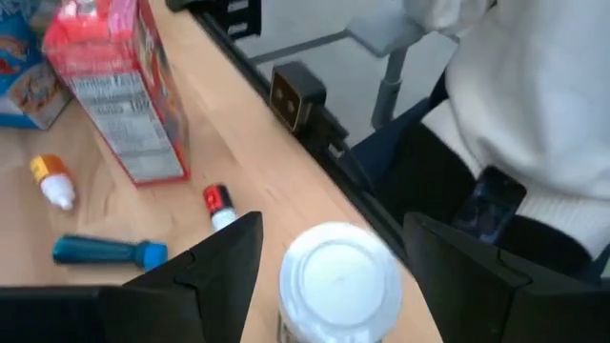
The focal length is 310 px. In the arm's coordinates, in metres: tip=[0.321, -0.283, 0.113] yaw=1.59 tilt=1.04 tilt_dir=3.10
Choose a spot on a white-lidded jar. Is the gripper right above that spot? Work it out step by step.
White-lidded jar: pixel (340, 282)
Spot straight below the gripper: (332, 238)
Gap right in the image ~ 0.003 m
Gap up in the image ~ -0.015 m
Image right, in the arm's axes = (cos(yaw), sin(yaw)) = (cos(1.59), sin(1.59)) = (-0.019, 1.000)
Image up, in the arm's axes = (-sin(yaw), cos(yaw)) = (-1.000, -0.019)
Move = gap right * image right + gap up * image up = 0.003 * (-0.019, 1.000) + (-0.015) * (-1.000, -0.019) = (0.015, 0.003) m
New position = tip + move = (0.321, -0.283) + (0.015, 0.003) = (0.336, -0.280) m
Distance to move = sqrt(0.015**2 + 0.003**2) = 0.015 m
Lined up (within 0.02 m)? 0.015 < 0.02, so yes
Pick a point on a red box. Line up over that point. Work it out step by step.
Red box: pixel (119, 90)
Spot straight below the gripper: (332, 238)
Gap right in the image ~ -0.110 m
Gap up in the image ~ 0.085 m
Image right, in the arm's axes = (cos(yaw), sin(yaw)) = (cos(1.59), sin(1.59)) = (-0.019, 1.000)
Image up, in the arm's axes = (-sin(yaw), cos(yaw)) = (-1.000, -0.019)
Move = gap right * image right + gap up * image up = -0.110 * (-0.019, 1.000) + 0.085 * (-1.000, -0.019) = (-0.083, -0.112) m
New position = tip + move = (0.321, -0.283) + (-0.083, -0.112) = (0.238, -0.395) m
Distance to move = sqrt((-0.083)**2 + (-0.112)**2) = 0.139 m
Lined up before moving (within 0.02 m)? 0.139 >= 0.02, so no
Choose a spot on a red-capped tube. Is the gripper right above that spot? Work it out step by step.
Red-capped tube: pixel (220, 202)
Spot straight below the gripper: (332, 238)
Gap right in the image ~ -0.064 m
Gap up in the image ~ 0.070 m
Image right, in the arm's axes = (cos(yaw), sin(yaw)) = (cos(1.59), sin(1.59)) = (-0.019, 1.000)
Image up, in the arm's axes = (-sin(yaw), cos(yaw)) = (-1.000, -0.019)
Move = gap right * image right + gap up * image up = -0.064 * (-0.019, 1.000) + 0.070 * (-1.000, -0.019) = (-0.069, -0.065) m
New position = tip + move = (0.321, -0.283) + (-0.069, -0.065) = (0.252, -0.348) m
Distance to move = sqrt((-0.069)**2 + (-0.065)**2) = 0.095 m
Lined up (within 0.02 m)? 0.095 >= 0.02, so no
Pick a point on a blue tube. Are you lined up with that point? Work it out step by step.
Blue tube: pixel (108, 252)
Spot straight below the gripper: (332, 238)
Gap right in the image ~ -0.128 m
Gap up in the image ~ 0.030 m, after correcting for the viewing angle (in raw pixels, the point is below the landing spot)
Image right, in the arm's axes = (cos(yaw), sin(yaw)) = (cos(1.59), sin(1.59)) = (-0.019, 1.000)
Image up, in the arm's axes = (-sin(yaw), cos(yaw)) = (-1.000, -0.019)
Move = gap right * image right + gap up * image up = -0.128 * (-0.019, 1.000) + 0.030 * (-1.000, -0.019) = (-0.028, -0.129) m
New position = tip + move = (0.321, -0.283) + (-0.028, -0.129) = (0.293, -0.412) m
Distance to move = sqrt((-0.028)**2 + (-0.129)**2) = 0.132 m
Lined up (within 0.02 m)? 0.132 >= 0.02, so no
